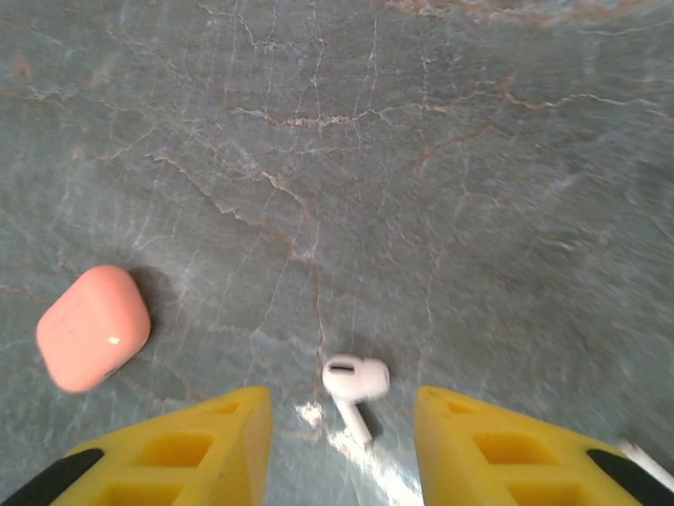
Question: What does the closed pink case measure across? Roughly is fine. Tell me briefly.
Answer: Something like 2 in.

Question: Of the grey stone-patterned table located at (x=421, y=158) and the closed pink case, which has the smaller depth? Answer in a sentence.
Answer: The grey stone-patterned table is closer to the camera.

